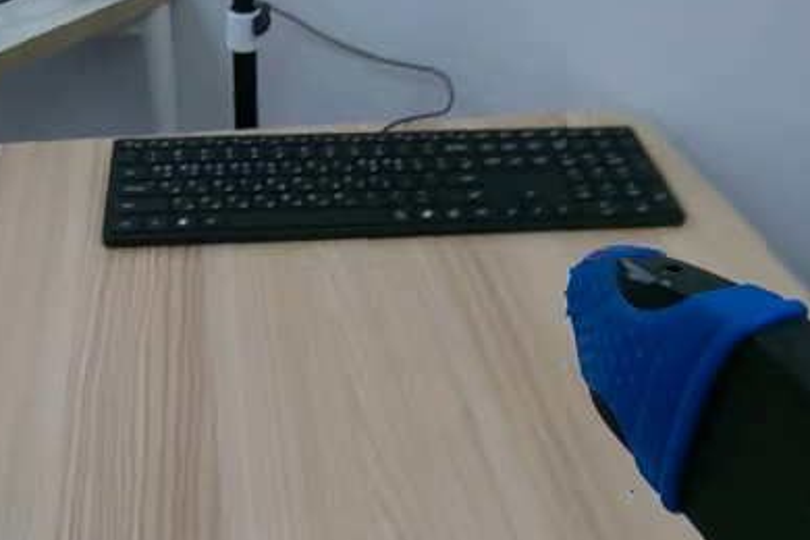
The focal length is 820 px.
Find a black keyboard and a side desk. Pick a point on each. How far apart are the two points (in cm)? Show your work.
Black keyboard: at (385, 181), depth: about 59.9 cm
Side desk: at (63, 13), depth: about 84.6 cm
Offset in the image plane: about 37.1 cm
Depth offset = 84.6 - 59.9 = 24.7 cm
Straight-line distance = sqrt(offset in the image plane^2 + depth offset^2) = sqrt(37.1^2 + 24.7^2) = 44.6 cm
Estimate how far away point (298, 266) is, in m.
0.542
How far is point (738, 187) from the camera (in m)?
0.685
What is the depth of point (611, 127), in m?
0.659
